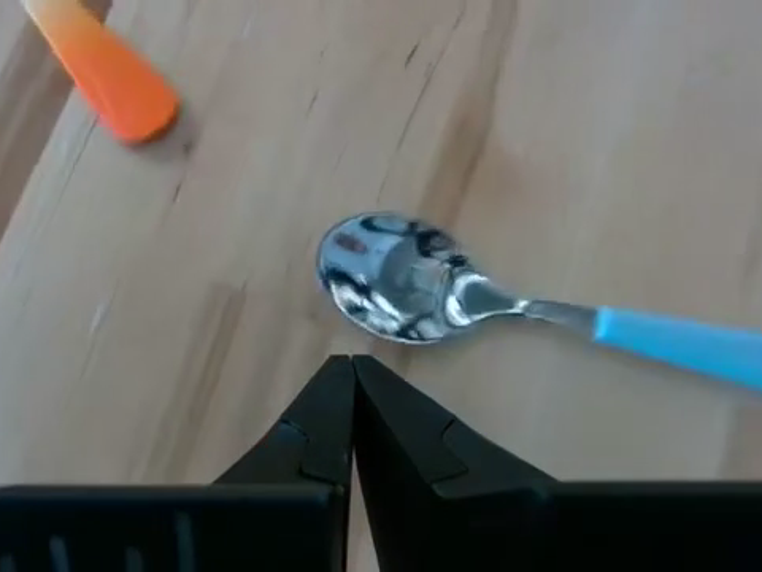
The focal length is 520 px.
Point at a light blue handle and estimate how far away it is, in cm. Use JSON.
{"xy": [700, 345], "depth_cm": 11.7}
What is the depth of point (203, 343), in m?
0.113
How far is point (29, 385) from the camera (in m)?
0.110
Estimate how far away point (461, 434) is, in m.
0.070
